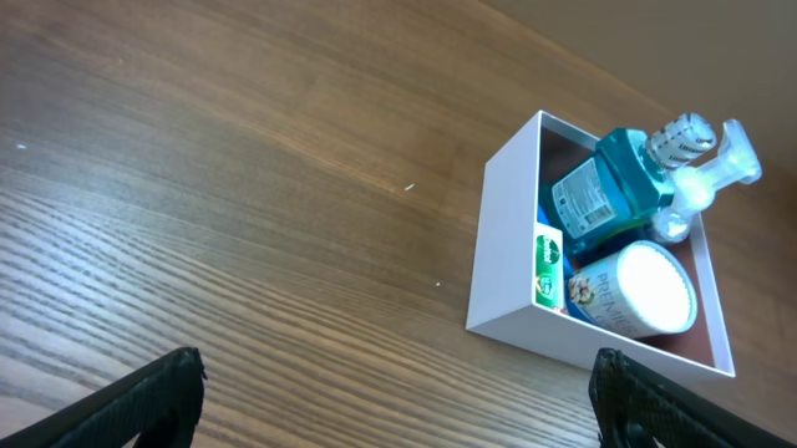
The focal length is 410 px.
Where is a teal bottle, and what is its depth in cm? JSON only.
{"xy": [607, 197], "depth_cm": 34.2}
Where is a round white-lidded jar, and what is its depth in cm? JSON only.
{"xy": [631, 291], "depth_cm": 32.9}
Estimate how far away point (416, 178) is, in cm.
40.1
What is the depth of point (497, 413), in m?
0.328
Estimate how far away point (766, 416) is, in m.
0.436
